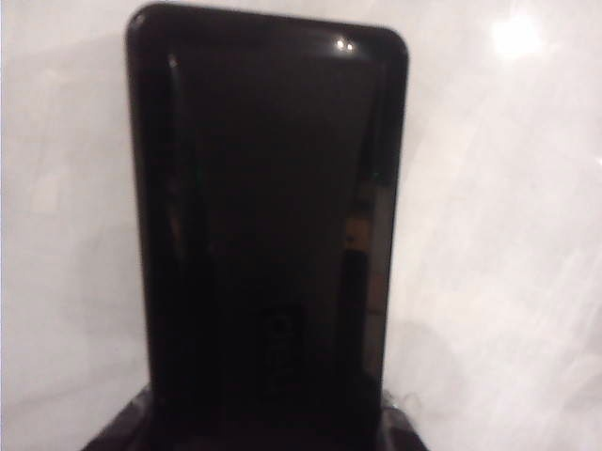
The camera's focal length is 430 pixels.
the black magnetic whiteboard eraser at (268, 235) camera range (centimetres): 8.4
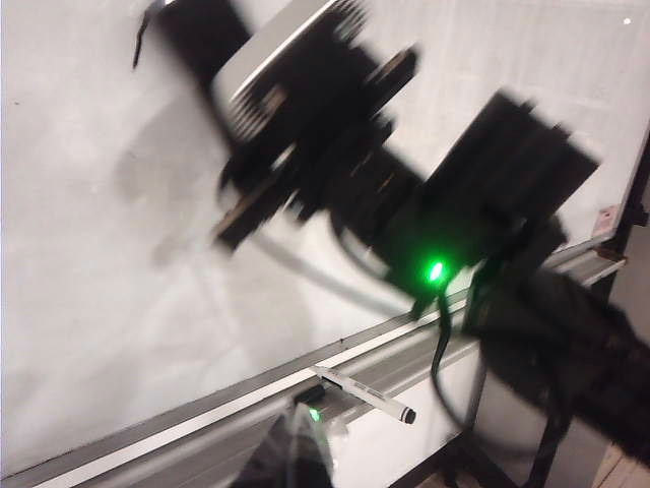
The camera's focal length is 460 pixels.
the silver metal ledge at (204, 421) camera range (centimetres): 43.2
